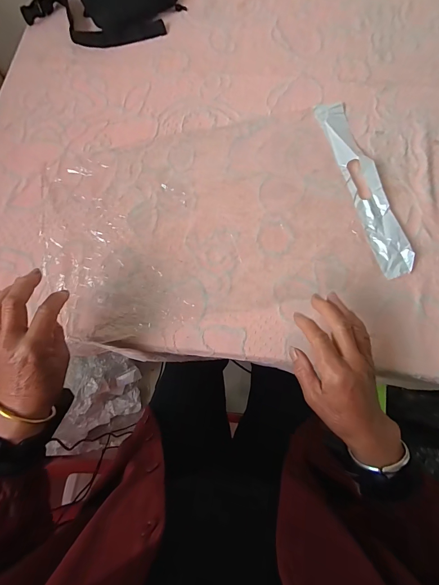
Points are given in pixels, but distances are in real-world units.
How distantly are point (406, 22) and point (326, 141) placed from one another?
0.32 m

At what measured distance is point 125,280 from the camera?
42.1cm

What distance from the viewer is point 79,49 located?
0.54 metres

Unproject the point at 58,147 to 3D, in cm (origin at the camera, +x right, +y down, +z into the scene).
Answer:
(-25.2, -22.6, 48.8)

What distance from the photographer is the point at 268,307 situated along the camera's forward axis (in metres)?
0.42

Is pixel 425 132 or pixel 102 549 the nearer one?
pixel 102 549

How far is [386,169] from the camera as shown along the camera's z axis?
1.564 ft

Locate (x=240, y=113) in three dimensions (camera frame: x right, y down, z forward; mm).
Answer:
(33, -290, 506)

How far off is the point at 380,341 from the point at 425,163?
0.29 m

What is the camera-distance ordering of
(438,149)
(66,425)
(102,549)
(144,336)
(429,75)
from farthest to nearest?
1. (66,425)
2. (429,75)
3. (438,149)
4. (144,336)
5. (102,549)

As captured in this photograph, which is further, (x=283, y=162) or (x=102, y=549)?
(x=283, y=162)

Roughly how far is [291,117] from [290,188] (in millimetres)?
131

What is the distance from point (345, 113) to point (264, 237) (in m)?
0.26

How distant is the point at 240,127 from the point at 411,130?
26.9cm

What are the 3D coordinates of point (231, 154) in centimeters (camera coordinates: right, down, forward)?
(1.8, -21.3, 48.4)

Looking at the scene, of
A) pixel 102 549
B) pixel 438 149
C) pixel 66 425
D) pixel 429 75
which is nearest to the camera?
pixel 102 549

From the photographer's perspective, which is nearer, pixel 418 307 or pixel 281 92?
pixel 418 307

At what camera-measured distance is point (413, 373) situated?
39.2cm

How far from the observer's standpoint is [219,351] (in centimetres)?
40.2

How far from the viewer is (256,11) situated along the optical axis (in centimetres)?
58.0

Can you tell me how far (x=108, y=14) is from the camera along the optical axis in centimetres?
55.4

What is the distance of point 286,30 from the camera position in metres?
0.56

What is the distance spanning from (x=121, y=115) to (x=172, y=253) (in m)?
0.26
